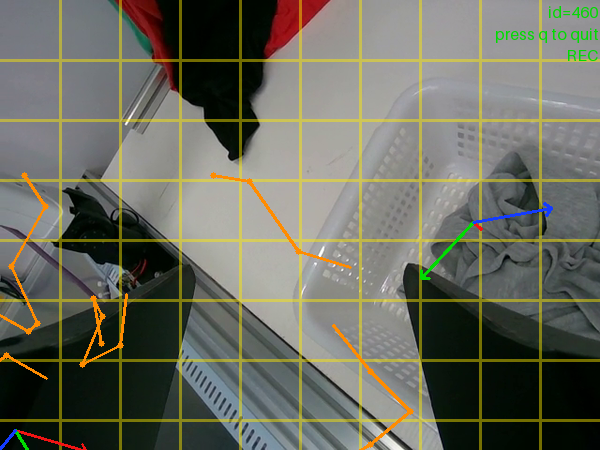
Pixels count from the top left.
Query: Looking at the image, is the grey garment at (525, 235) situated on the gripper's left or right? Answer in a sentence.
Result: To line up with the grey garment at (525, 235), the gripper must shift right.
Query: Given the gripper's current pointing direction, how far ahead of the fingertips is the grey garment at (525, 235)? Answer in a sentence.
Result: Along the tool axis, the grey garment at (525, 235) sits beyond the tool tip by 4 inches.
